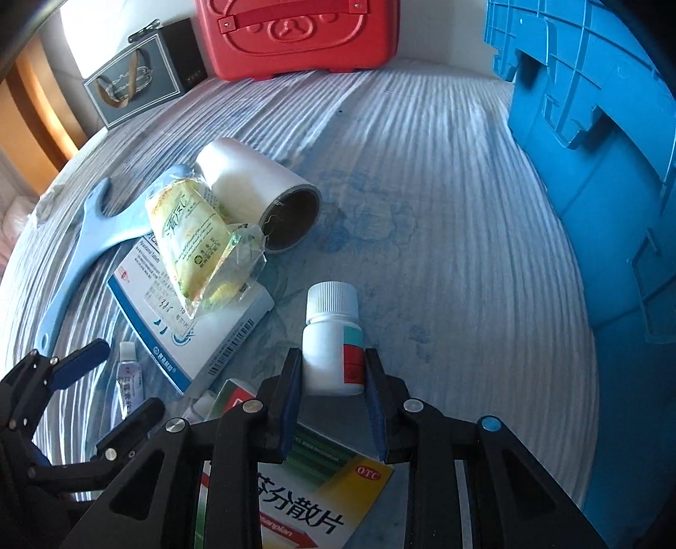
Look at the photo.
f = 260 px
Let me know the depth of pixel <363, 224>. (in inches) 7 inches
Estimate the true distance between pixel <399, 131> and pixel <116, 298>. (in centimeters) 28 centimeters
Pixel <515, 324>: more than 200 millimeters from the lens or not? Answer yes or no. No
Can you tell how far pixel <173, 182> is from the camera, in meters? 0.12 meters
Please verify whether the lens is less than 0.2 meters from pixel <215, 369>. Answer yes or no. Yes
